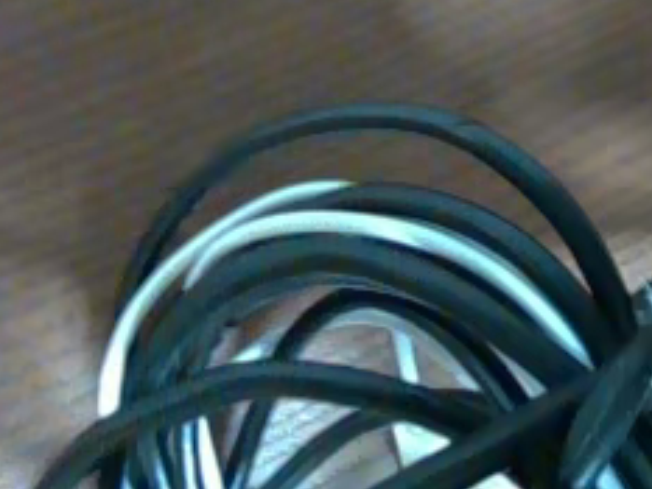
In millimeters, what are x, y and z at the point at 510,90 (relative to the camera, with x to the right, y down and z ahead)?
(41, -34, 199)

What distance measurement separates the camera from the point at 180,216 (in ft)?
0.612

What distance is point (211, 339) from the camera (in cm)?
16.9

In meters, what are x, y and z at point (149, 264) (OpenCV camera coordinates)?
(-0.032, 0.004, 0.184)

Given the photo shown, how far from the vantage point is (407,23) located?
19.7 centimetres

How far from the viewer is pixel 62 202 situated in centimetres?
18.9

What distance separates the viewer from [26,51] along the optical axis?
7.43 inches

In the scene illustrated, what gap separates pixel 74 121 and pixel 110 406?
2.18 inches

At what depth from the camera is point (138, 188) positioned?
0.624 ft

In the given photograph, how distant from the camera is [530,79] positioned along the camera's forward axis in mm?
200

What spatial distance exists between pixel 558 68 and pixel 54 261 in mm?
112

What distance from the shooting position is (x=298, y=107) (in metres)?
0.194

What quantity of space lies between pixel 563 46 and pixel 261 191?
0.075 meters

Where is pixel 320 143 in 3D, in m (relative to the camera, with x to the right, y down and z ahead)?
(0.000, -0.021, 0.194)

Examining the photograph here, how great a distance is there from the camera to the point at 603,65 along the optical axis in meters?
0.202
